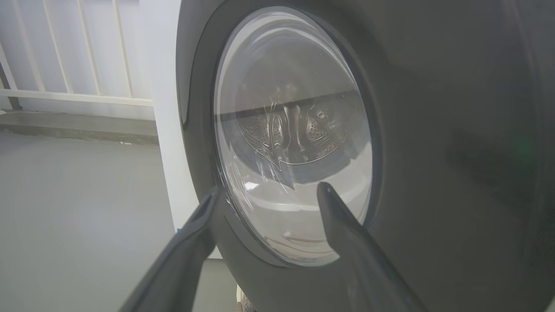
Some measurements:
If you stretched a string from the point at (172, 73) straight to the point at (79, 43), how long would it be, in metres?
1.107 metres.
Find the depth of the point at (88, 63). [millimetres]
1079 millimetres.
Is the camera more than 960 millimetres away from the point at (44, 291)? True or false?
False.
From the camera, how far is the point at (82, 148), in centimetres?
111.2 centimetres.
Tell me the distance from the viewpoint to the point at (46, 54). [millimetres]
1044 millimetres.
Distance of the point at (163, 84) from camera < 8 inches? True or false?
False.
